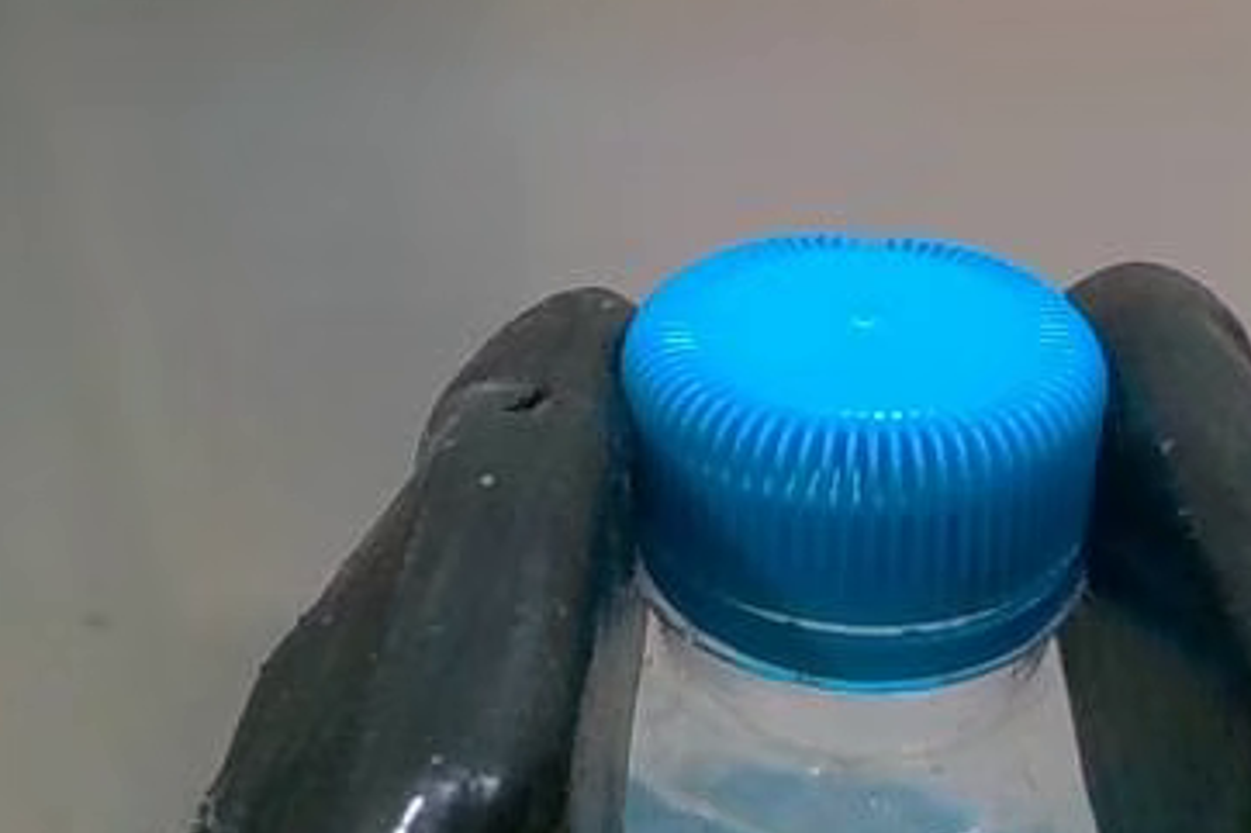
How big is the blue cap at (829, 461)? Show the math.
Actual size ~ 2.6 cm
Endpoints: (641, 461), (1093, 461)
Size in pixels = 1093 - 641 = 452 px
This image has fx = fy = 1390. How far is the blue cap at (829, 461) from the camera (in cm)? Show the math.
Distance from the camera = focal length * actual size / size in pixels = 1390 * 2.6 / 452 = 8.0 cm
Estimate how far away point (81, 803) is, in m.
0.257
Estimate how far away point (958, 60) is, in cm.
22.3
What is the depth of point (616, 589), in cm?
7.4
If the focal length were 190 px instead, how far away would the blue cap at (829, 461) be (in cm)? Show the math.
Distance from the camera = focal length * actual size / size in pixels = 190 * 2.6 / 452 = 1.1 cm
